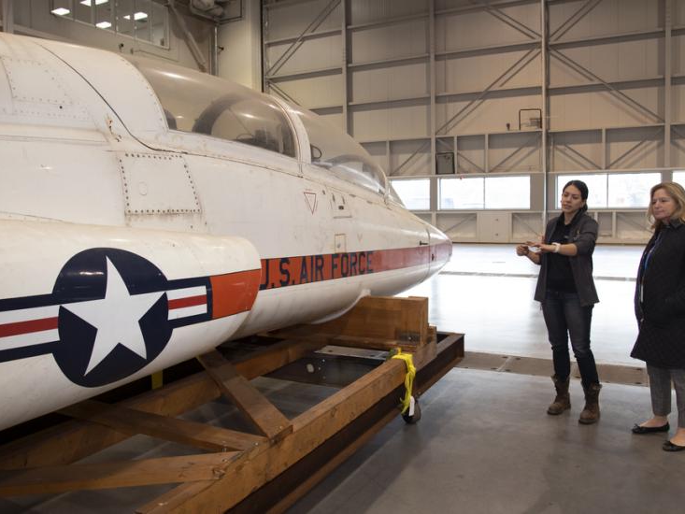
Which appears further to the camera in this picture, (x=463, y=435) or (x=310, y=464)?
(x=463, y=435)

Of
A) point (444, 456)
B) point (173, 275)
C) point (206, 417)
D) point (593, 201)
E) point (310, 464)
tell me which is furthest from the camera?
point (593, 201)

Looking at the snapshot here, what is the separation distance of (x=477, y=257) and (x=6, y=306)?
16.0 meters

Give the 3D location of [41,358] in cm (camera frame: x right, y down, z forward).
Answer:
(-94, 32, 181)

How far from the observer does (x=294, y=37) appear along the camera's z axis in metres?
23.7

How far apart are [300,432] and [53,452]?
1151mm

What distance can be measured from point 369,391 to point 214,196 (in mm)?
1355

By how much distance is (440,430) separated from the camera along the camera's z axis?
3.97m

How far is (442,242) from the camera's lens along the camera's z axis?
238 inches

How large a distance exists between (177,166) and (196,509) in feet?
5.35

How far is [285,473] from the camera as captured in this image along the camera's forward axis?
259 centimetres

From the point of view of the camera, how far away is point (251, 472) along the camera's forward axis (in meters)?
2.32

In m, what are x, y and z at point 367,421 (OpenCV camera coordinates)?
(0.14, 0.94, 3.36)

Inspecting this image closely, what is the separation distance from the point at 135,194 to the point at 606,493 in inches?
110

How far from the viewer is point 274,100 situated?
13.7 feet

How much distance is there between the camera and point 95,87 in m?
2.81

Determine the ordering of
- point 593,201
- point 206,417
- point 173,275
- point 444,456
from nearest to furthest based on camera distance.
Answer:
point 173,275
point 444,456
point 206,417
point 593,201

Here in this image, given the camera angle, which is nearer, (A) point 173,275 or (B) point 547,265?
(A) point 173,275

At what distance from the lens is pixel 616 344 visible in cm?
645

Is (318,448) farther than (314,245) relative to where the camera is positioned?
No

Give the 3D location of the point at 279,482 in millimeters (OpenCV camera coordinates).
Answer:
(-271, 977, 2545)

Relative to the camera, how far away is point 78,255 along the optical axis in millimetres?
1949

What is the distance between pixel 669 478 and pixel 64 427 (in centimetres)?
320
